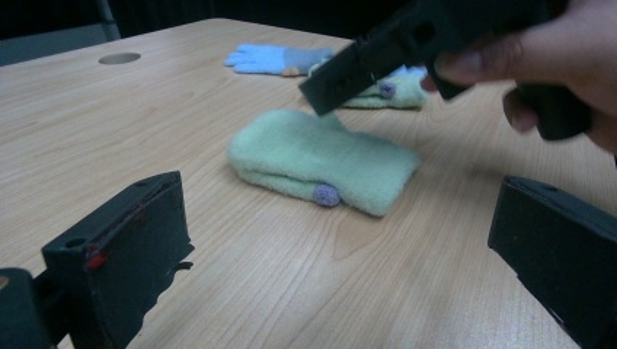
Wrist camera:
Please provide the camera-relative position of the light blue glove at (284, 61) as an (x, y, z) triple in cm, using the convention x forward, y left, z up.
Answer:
36.1, 2.6, 12.9
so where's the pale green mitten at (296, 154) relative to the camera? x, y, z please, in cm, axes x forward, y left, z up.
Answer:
19.0, 0.7, 1.2
